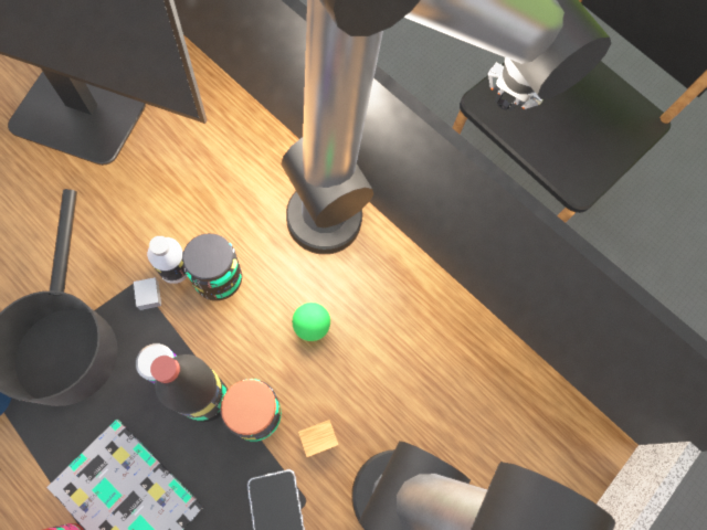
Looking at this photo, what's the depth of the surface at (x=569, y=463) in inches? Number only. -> 37.1
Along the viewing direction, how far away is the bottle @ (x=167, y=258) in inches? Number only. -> 35.9
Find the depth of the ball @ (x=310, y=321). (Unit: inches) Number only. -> 36.4
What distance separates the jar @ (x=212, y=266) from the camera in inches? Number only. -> 35.1
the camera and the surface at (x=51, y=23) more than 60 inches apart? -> No.
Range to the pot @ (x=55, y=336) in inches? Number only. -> 37.1
